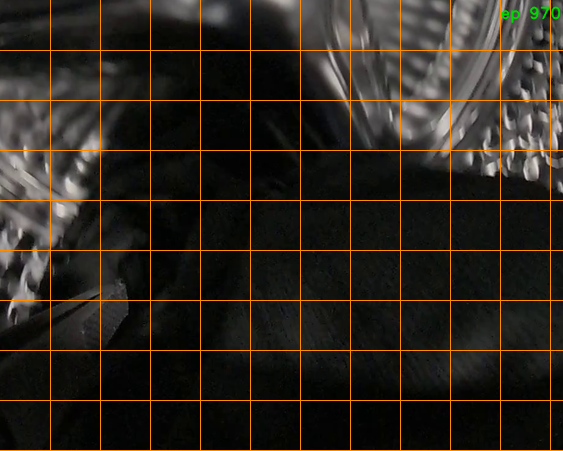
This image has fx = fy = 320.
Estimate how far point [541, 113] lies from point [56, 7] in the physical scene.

About 35.7 centimetres.

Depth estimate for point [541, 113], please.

About 20.5 centimetres.

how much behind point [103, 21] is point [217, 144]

About 7.8 centimetres.

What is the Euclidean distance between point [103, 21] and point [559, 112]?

About 33.0 centimetres.

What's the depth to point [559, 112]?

About 19.1 centimetres.

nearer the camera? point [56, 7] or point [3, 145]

Point [56, 7].

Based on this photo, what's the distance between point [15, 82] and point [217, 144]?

About 15.4 centimetres.

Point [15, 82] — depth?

About 16.2 centimetres.

